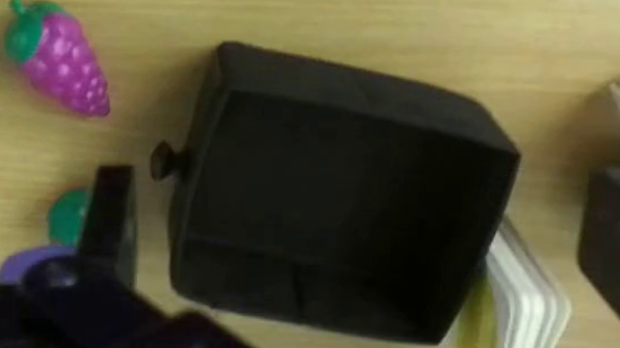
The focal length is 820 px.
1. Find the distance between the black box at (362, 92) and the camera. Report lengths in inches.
17.4
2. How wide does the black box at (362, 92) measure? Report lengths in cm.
18.2
